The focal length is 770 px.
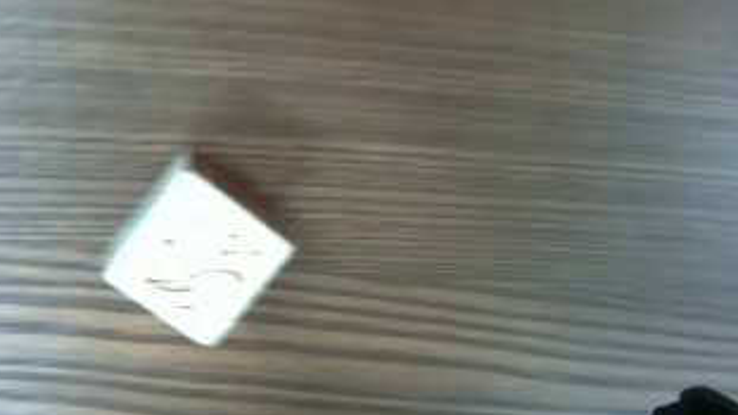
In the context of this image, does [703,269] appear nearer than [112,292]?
No

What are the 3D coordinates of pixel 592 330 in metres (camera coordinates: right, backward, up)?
(0.063, -0.228, -0.035)

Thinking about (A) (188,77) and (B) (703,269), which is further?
(B) (703,269)

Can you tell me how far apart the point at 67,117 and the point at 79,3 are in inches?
1.10

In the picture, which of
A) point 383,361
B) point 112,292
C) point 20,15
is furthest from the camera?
point 383,361

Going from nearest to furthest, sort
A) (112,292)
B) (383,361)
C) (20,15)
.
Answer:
(20,15), (112,292), (383,361)

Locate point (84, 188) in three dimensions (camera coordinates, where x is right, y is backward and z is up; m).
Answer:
(-0.071, -0.188, 0.005)

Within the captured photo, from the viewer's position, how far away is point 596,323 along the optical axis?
22.7 centimetres

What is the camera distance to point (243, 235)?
168 millimetres

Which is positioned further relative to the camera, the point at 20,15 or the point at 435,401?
the point at 435,401

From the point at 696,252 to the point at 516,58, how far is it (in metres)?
0.08

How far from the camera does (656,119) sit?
21.6 cm

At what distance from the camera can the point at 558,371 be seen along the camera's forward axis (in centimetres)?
22.9

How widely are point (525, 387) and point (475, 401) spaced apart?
15 millimetres

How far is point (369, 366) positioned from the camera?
216 millimetres

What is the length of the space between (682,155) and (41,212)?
17.2 centimetres

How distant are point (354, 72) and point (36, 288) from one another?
0.10 meters

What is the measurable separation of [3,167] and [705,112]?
187mm

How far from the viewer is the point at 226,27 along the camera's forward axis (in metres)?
0.19

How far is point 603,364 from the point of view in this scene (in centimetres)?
23.1

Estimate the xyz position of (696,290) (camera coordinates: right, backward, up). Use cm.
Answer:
(9.4, -23.2, -2.3)

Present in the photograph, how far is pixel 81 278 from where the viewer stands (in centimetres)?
19.3

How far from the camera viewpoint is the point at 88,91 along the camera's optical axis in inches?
7.19
